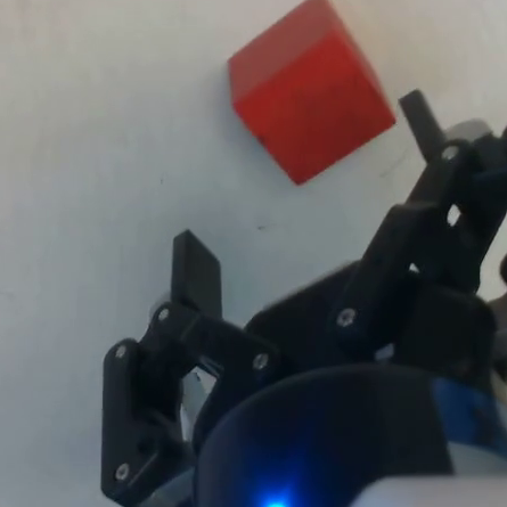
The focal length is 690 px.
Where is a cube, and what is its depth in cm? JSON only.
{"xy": [311, 87], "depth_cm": 27.0}
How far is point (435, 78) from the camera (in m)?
0.320
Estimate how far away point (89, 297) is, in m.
0.400
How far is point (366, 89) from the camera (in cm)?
27.1
